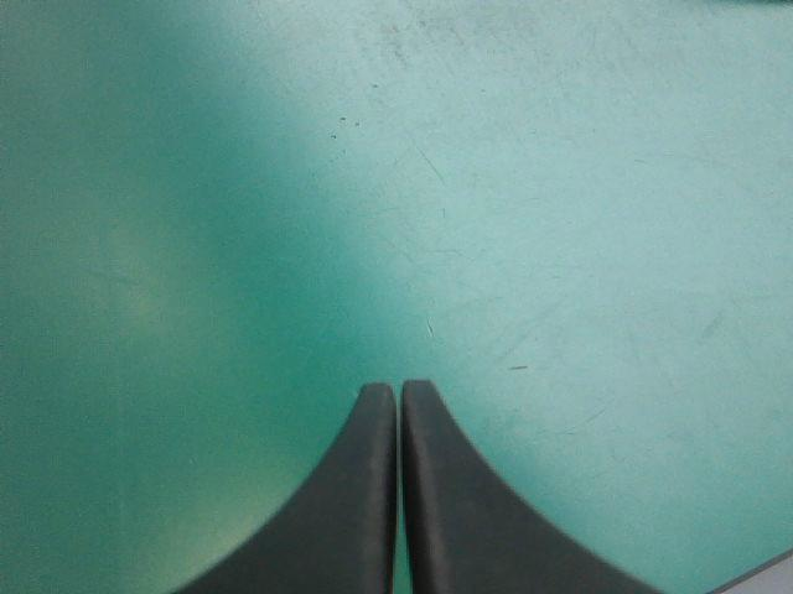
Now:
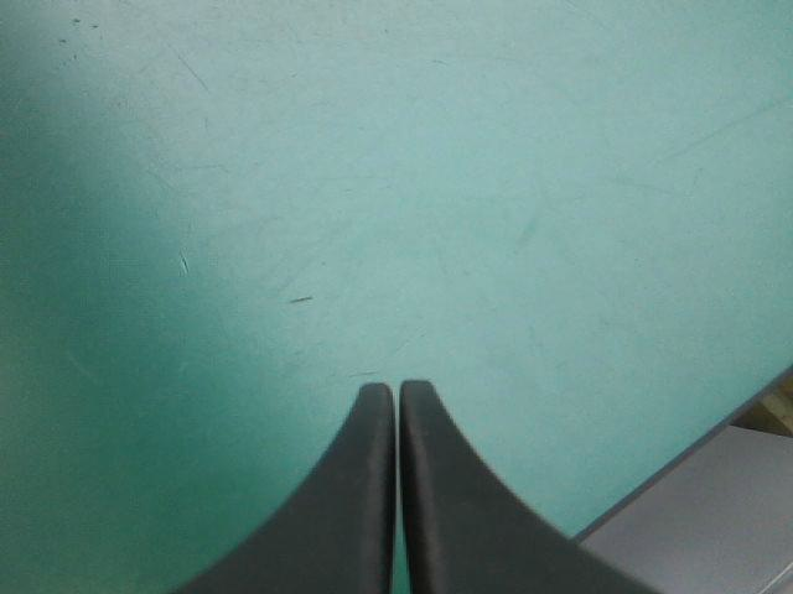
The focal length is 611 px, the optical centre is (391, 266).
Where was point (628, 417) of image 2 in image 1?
[786, 494]
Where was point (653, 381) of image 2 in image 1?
out of view
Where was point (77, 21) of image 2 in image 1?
[343, 119]
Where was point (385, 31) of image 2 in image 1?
[593, 130]
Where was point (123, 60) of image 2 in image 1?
[379, 154]
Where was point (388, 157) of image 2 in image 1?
[591, 250]
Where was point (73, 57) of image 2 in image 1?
[342, 151]
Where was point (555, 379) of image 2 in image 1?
[726, 456]
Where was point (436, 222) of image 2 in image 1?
[631, 311]
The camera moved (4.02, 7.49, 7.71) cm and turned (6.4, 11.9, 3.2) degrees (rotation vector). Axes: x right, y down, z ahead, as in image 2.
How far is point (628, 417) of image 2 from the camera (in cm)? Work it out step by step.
Same point in image 1: (786, 494)
Lens distortion: small
Corrected for the turn = (786, 494) rotated by (-6.4, -11.9, -3.2) degrees = (651, 528)
Shift in y = 528 - 417 = 111 px
Pixels from centre = 528 - 266 = 262 px
Depth = (focal length * move down - pixels from centre * move ahead) / shift = (611 * 7.49 - 262 * 7.71) / 111 = (4576.39 - 2020.02) / 111 = 2556.37 / 111 = 23.0 cm
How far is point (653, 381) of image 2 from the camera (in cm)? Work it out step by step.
Same point in image 1: out of view, so can't triangulate
Depth: about 23.7 cm
